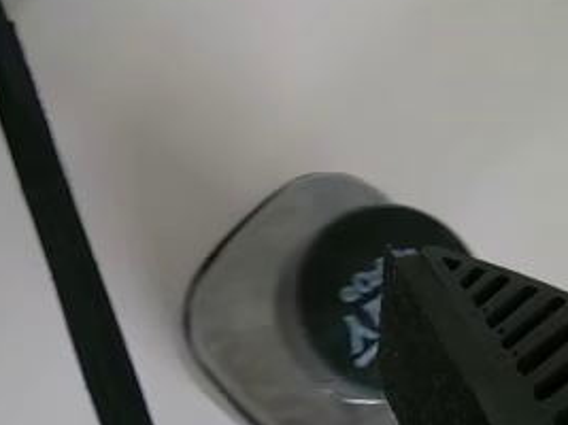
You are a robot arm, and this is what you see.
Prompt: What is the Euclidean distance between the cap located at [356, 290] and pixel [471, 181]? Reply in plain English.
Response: They're about 0.202 m apart.

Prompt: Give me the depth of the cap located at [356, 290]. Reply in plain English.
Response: It's about 0.168 m away.

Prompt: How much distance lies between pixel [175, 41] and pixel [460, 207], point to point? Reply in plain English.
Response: Roughly 0.136 m in a straight line.

